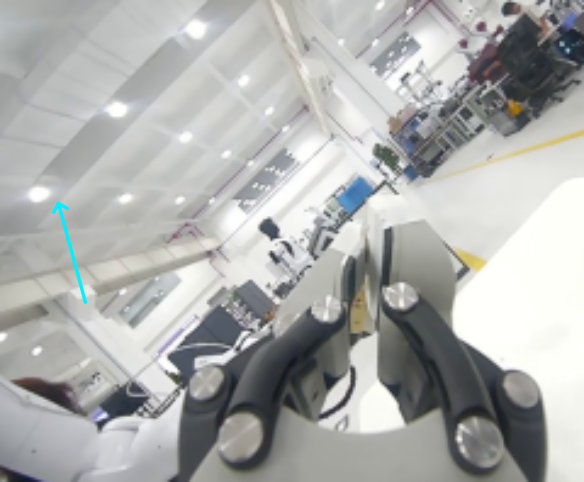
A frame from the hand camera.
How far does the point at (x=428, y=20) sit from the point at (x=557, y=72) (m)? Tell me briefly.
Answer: About 3.51 meters.
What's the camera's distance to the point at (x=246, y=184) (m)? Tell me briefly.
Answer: It's about 6.99 meters away.
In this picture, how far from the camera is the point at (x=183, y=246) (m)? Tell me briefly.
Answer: 7.06 meters or so.
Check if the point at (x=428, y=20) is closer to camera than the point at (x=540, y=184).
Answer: Nope
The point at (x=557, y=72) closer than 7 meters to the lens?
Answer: Yep
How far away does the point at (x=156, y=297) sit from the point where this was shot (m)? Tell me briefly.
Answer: Roughly 6.99 meters from the viewpoint.
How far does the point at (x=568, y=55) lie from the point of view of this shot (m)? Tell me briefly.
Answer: Somewhere near 3.40 meters.
